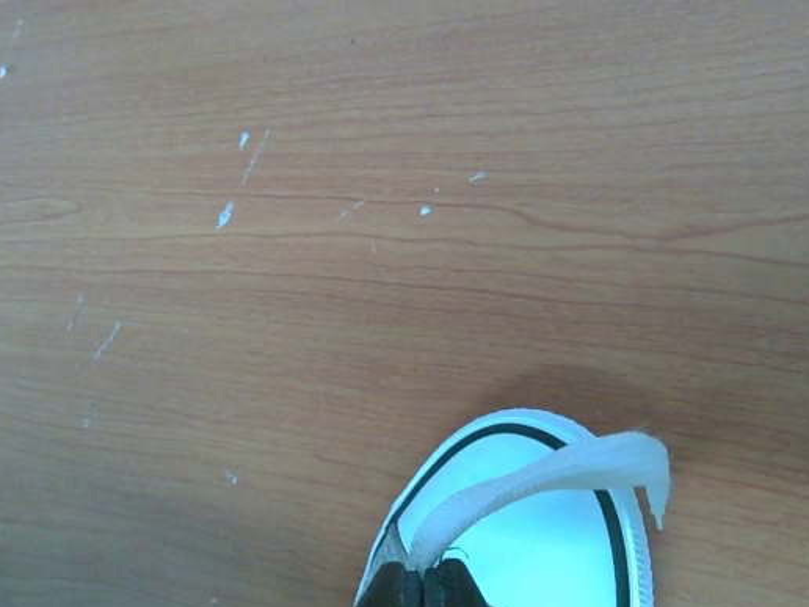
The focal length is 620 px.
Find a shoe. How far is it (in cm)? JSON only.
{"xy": [527, 494], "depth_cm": 16.6}
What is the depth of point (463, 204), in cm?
24.4
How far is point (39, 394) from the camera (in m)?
0.31
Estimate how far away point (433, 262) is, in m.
0.24
